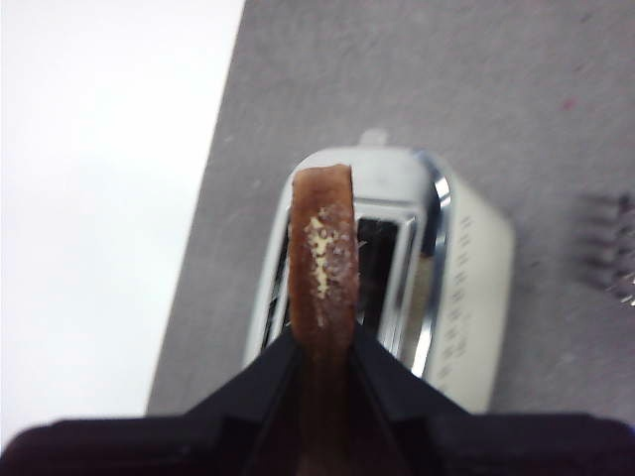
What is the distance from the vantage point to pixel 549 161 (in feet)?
1.433

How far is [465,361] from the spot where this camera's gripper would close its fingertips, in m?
0.245

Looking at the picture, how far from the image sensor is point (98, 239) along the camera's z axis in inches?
24.64

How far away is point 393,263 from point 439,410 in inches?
9.13

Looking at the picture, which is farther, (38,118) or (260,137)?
(260,137)

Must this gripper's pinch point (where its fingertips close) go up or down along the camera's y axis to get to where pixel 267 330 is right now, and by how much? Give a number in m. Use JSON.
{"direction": "down", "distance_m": 0.049}

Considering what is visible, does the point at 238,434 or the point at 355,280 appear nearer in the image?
the point at 238,434

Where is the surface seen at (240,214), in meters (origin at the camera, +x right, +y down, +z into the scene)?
(-0.127, -0.036, 0.679)

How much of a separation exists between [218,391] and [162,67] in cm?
68.3

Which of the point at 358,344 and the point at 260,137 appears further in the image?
the point at 260,137

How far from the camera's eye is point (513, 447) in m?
0.053

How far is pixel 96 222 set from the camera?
62.1 cm

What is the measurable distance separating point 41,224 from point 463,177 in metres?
0.510

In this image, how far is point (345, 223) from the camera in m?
0.107

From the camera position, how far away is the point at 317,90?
0.637m

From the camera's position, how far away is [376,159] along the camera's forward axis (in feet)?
1.102

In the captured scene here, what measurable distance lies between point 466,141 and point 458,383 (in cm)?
26.8

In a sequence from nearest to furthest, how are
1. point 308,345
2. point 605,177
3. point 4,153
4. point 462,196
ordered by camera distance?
point 308,345 → point 462,196 → point 605,177 → point 4,153

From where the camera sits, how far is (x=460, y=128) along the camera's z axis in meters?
0.497

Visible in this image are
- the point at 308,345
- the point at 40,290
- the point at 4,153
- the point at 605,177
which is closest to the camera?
the point at 308,345

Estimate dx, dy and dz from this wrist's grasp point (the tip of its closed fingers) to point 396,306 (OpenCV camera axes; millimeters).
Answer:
(48, 19, 169)

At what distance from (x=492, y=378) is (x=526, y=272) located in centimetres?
10.5

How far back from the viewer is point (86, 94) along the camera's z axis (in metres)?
0.586

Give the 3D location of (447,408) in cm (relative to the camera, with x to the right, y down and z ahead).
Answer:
(2.2, 3.0, 8.1)

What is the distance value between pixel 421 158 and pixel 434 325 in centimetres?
11.5

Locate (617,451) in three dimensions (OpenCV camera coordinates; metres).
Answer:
(0.034, 0.025, 0.052)

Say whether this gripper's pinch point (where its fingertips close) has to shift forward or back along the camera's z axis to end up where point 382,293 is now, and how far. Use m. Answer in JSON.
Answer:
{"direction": "forward", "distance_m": 0.177}
